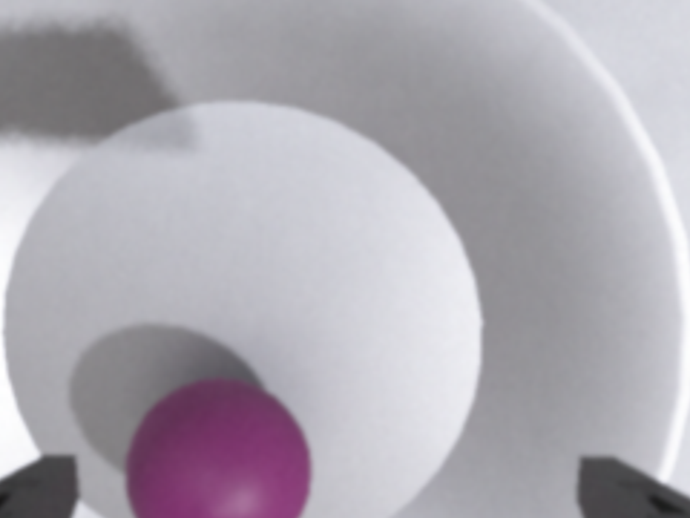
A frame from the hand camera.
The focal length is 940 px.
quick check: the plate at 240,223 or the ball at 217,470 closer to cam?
the ball
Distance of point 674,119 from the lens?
approx. 20.9 centimeters
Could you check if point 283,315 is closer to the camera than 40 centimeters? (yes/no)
yes
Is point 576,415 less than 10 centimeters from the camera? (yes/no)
no
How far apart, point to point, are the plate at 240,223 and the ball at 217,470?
approx. 5.7 centimeters
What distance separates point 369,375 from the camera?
approx. 21.5 centimeters
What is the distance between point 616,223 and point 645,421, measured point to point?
approx. 4.4 centimeters
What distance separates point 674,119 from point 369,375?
approx. 8.8 centimeters
